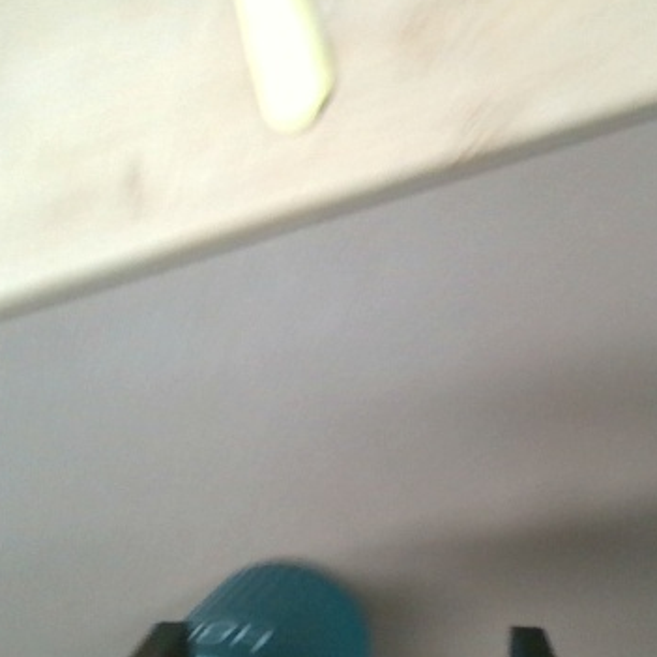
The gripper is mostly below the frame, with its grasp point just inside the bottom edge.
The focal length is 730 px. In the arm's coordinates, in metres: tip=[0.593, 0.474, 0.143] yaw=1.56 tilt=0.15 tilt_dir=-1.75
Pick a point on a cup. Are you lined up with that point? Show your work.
Cup: at (279, 633)
Spot straight below the gripper: (423, 504)
Offset right in the picture ≈ -0.043 m
Offset up in the picture ≈ -0.030 m
Picture right, in the arm's axes = (cos(yaw), sin(yaw)) = (cos(1.56), sin(1.56)) = (0.011, 1.000)
Picture up, in the arm's axes = (-sin(yaw), cos(yaw)) = (-1.000, 0.011)
Move = offset right * picture right + offset up * picture up = -0.043 * (0.011, 1.000) + (-0.030) * (-1.000, 0.011) = (0.030, -0.043) m
New position = tip + move = (0.593, 0.474) + (0.030, -0.043) = (0.623, 0.431) m
Distance to move = sqrt(0.030^2 + (-0.043)^2) = 0.052 m
Lined up (within 0.02 m)? 0.052 >= 0.02, so no
